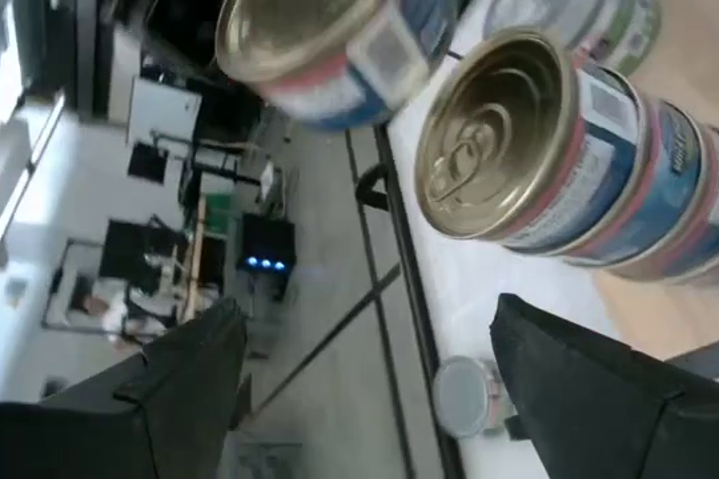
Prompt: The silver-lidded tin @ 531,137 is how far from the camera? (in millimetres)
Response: 155 millimetres

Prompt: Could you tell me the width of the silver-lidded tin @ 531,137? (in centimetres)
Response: 8.8 centimetres

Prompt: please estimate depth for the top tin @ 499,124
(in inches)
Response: 6.8 inches

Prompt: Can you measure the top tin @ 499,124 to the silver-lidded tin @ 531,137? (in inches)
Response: 0.8 inches

